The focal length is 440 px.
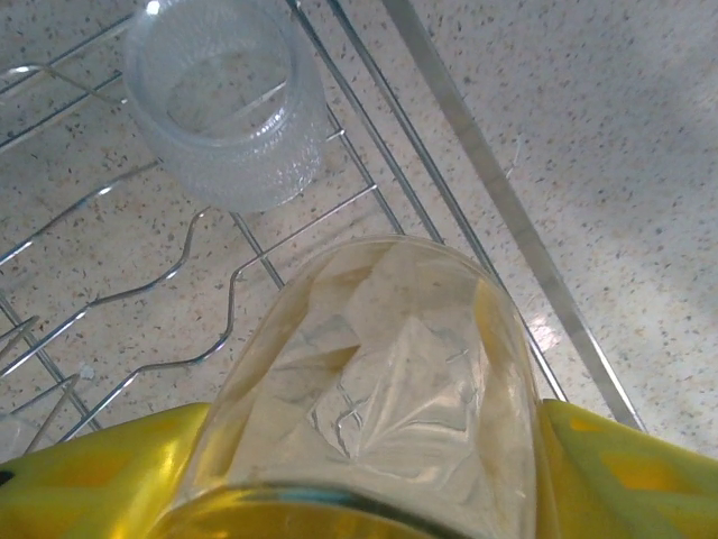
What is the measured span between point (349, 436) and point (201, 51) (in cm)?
11.0

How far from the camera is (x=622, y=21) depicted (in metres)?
0.242

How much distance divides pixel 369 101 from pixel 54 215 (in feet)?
0.560

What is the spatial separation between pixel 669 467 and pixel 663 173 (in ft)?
0.791

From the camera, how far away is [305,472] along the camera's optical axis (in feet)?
0.213

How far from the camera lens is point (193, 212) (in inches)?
8.86

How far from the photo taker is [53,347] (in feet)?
0.731

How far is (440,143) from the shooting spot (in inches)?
9.31

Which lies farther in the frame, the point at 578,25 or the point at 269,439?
the point at 578,25

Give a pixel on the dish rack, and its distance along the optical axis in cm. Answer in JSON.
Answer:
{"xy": [499, 197], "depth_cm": 24.3}

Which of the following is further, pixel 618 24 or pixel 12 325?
pixel 618 24

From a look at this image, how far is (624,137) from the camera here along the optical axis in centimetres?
24.8

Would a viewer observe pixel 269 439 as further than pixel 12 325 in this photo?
No

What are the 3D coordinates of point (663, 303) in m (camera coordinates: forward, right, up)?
(0.260, 0.183, -0.021)

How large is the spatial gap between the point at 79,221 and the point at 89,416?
0.331 ft

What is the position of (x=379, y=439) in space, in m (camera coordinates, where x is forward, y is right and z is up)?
(0.071, 0.003, -0.028)

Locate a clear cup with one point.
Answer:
(386, 371)

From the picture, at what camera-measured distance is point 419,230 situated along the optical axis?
239 mm

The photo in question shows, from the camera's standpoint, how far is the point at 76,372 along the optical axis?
22.5cm
